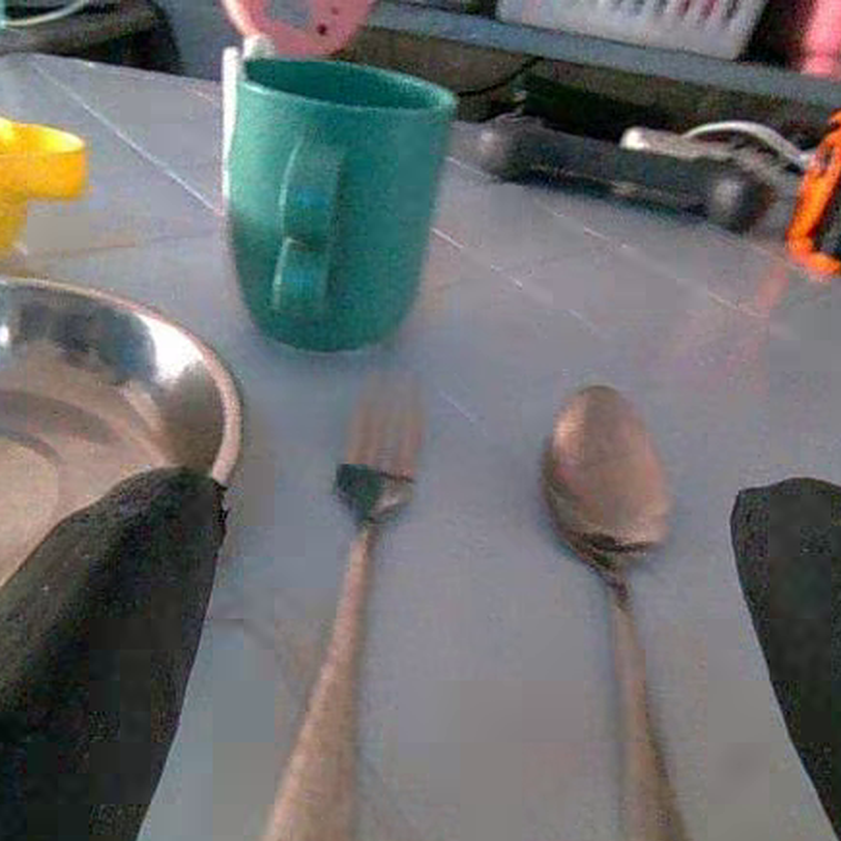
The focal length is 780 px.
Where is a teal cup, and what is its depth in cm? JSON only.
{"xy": [335, 155], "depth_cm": 24.4}
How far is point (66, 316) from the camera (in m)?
0.246
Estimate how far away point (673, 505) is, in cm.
25.2
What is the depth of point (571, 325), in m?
0.366
